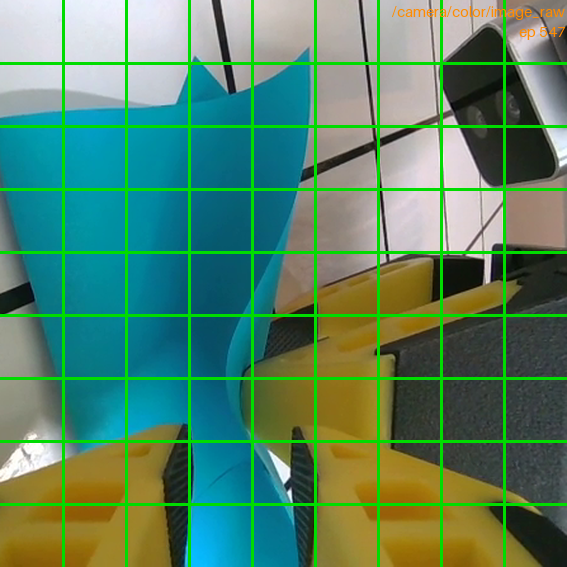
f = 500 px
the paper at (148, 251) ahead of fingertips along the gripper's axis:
3.7 cm
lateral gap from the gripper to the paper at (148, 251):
left 2.1 cm
